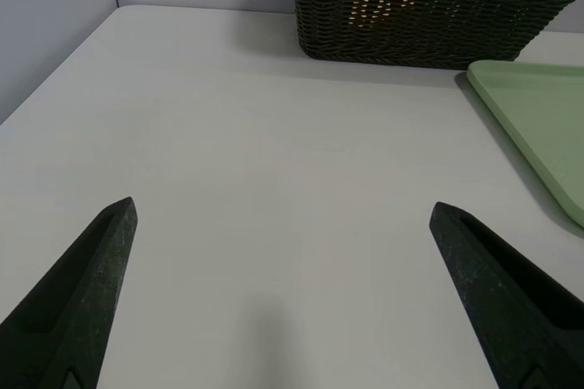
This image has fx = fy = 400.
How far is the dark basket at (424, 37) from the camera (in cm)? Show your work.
Actual span ≈ 24.3 cm
Edge pixels: (297, 35), (538, 35)
Span in the image = 538 − 297 = 241 px
Distance = focal length × actual span / span in the image = 400 × 24.3 / 241 = 40.3 cm
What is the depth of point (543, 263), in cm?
23.8
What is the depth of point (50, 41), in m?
0.419
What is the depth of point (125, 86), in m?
0.383
